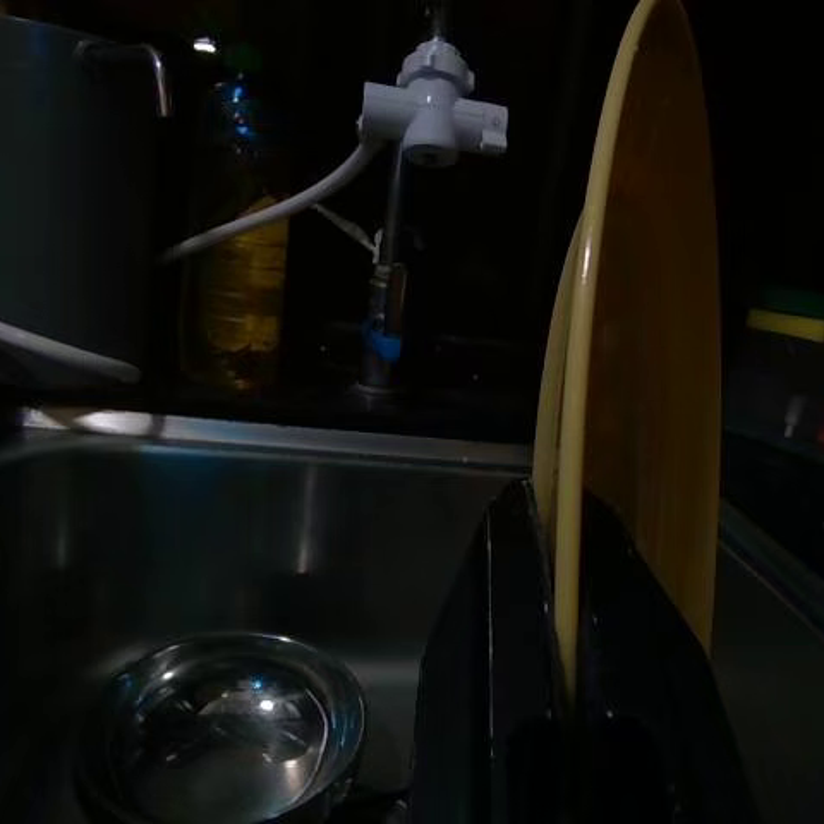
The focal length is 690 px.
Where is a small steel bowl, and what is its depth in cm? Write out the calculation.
Pixel: (236, 728)
Edge pixels: (83, 728), (363, 728)
Size in the image = 363 - 83 = 280 px
Actual size: about 17.3 cm
Depth = focal length * actual size / size in the image = 690 * 17.3 / 280 = 42.6 cm
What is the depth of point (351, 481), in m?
0.550
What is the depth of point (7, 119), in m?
0.438
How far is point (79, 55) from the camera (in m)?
0.430
